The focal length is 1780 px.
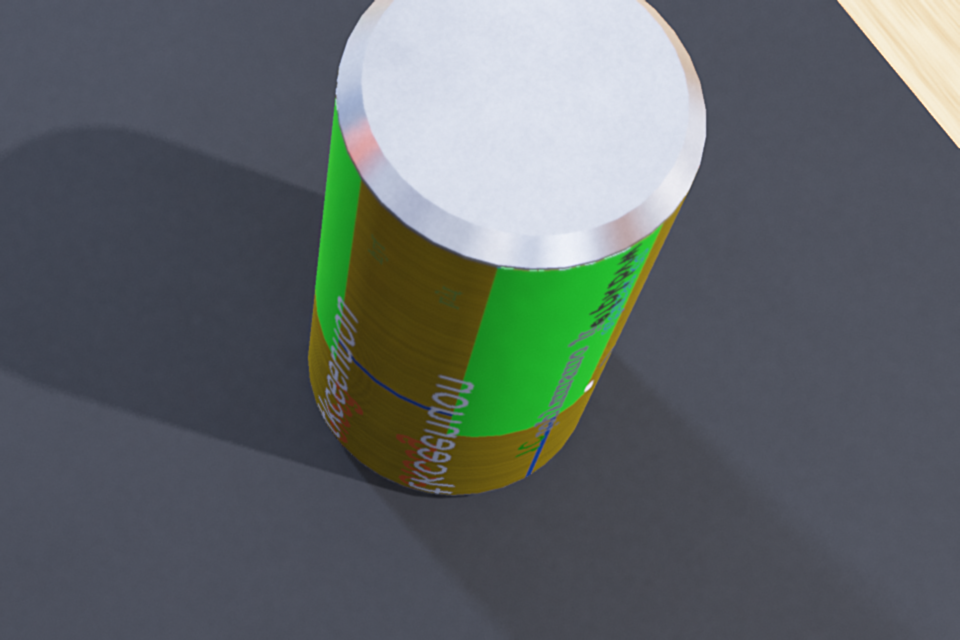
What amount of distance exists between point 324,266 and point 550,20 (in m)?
0.072

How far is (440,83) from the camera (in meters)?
0.310

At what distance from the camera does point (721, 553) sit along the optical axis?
1.346 feet

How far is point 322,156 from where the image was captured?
0.441 meters

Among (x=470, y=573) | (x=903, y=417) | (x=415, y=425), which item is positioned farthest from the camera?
(x=903, y=417)

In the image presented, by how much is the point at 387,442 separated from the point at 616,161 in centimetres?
10.3

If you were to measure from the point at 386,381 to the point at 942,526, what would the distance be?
14.7cm

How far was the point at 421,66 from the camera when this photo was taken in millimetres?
311

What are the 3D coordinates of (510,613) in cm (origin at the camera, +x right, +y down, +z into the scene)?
(0.7, 6.5, 39.7)

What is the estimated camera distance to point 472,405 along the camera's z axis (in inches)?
14.00

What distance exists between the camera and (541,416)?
0.370 m

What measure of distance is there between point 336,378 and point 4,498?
0.263 ft

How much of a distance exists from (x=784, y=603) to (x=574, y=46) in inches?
6.06

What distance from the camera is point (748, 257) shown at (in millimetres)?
445

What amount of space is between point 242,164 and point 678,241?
110mm

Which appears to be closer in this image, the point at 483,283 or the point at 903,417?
the point at 483,283

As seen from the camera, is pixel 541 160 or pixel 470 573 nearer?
pixel 541 160

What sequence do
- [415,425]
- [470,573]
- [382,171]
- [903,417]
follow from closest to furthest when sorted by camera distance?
[382,171] < [415,425] < [470,573] < [903,417]

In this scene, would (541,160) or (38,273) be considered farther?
(38,273)

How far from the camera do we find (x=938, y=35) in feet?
4.261

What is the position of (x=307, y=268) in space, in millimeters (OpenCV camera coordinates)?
(-41, -12, 428)

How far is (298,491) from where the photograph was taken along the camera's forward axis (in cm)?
40.3

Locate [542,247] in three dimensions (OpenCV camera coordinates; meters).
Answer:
(0.011, -0.012, 0.300)
